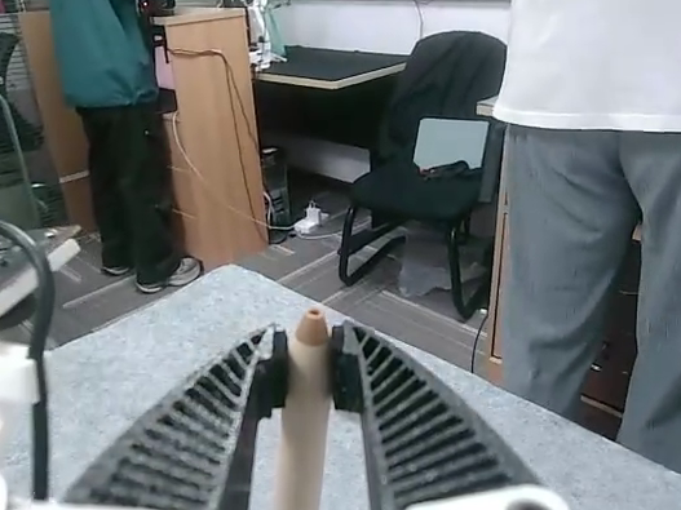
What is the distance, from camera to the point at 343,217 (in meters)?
2.55

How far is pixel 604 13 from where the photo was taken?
0.62 meters

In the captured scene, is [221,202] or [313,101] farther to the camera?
[313,101]

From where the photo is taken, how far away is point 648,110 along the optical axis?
63.6cm

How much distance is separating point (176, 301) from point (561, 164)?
51.5 centimetres

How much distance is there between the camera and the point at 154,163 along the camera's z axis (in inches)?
79.12

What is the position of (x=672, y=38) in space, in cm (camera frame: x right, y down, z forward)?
(33.9, -22.2, 59.2)

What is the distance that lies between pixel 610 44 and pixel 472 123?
1.29m

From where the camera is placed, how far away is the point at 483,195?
1.78 meters

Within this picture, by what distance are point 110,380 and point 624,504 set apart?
470 millimetres

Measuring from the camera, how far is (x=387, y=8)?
241.4 centimetres

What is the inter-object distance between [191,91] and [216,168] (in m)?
0.29

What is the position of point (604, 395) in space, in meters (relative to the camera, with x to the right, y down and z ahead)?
(0.576, 0.308, 1.290)

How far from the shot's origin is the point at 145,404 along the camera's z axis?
55.8 centimetres

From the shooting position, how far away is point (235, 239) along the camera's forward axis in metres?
2.27

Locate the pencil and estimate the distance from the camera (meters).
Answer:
[305,425], 0.135 meters

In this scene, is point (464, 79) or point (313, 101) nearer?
point (464, 79)

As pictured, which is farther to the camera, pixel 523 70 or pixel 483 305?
pixel 483 305
